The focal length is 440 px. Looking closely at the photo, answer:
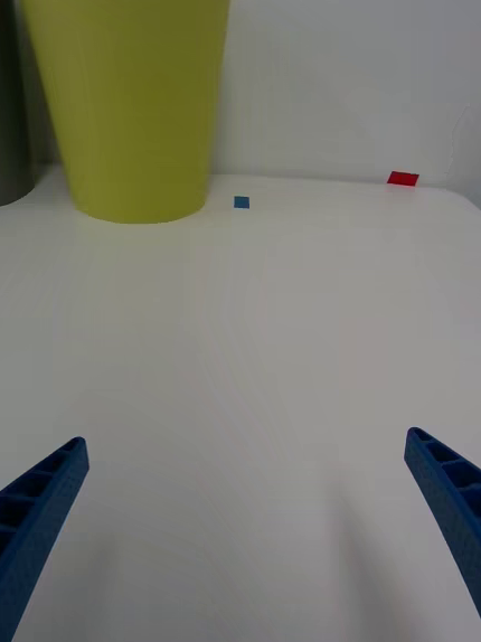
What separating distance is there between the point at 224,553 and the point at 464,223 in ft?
1.685

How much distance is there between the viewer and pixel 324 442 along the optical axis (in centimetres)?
25.7

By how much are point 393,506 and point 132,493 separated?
134 mm

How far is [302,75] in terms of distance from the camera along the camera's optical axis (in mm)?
557

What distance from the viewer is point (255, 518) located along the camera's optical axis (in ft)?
0.707

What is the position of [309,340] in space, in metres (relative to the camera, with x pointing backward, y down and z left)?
(-0.334, 0.015, -0.052)

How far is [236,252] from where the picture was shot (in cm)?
43.9

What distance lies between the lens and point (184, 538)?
0.205m

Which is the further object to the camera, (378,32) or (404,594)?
(378,32)

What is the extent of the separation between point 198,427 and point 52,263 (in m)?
0.230

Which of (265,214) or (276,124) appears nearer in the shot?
(265,214)

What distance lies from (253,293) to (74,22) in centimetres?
26.4

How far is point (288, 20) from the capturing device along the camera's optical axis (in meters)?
0.519

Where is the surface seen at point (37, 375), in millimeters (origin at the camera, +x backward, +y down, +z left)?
(-283, 35, 130)

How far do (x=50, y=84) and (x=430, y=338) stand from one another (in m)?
0.406

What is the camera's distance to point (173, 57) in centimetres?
38.1

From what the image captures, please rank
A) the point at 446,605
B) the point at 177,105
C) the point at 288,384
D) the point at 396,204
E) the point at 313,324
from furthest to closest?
the point at 396,204
the point at 177,105
the point at 313,324
the point at 288,384
the point at 446,605

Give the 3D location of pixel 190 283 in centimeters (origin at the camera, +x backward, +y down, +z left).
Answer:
(-38.6, -3.3, 4.3)

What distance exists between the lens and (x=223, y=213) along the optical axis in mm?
516

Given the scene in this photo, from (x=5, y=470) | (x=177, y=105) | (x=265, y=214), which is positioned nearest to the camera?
(x=5, y=470)

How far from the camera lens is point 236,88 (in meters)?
0.565

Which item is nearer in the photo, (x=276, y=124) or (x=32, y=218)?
(x=32, y=218)

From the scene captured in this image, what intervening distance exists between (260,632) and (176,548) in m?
0.050
